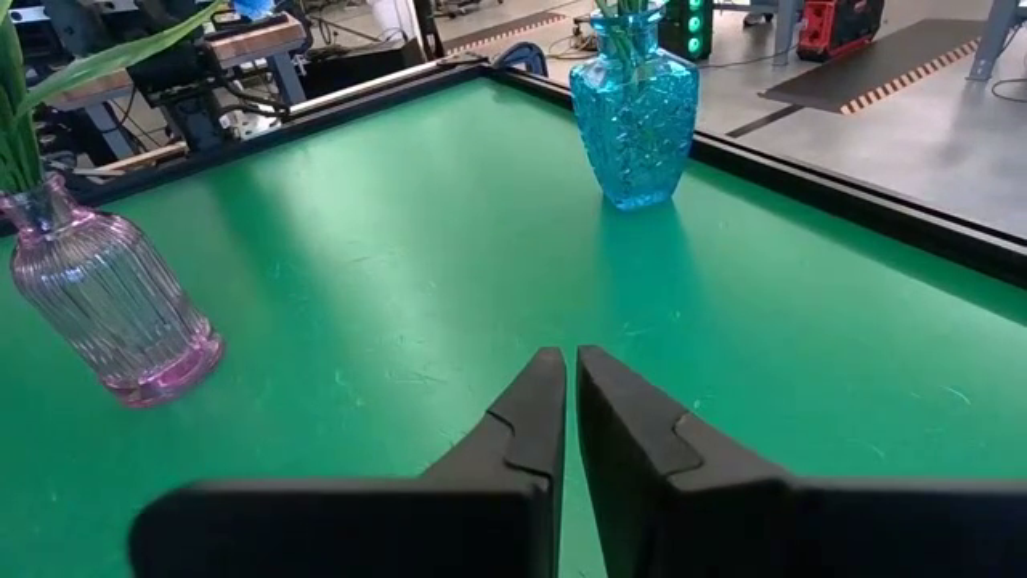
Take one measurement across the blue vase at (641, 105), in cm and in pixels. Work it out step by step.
Physical span ≈ 8.3 cm
Edge pixels: (573, 105), (697, 105)
Span in the image = 697 - 573 = 124 px
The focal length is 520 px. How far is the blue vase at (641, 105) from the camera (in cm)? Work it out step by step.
Depth = focal length × physical span / span in the image = 520 × 8.3 / 124 = 34.8 cm
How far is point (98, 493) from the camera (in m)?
0.258
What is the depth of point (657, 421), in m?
0.072
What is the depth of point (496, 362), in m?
0.284
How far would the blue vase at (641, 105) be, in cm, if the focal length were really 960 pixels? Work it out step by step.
Depth = focal length × physical span / span in the image = 960 × 8.3 / 124 = 64.3 cm
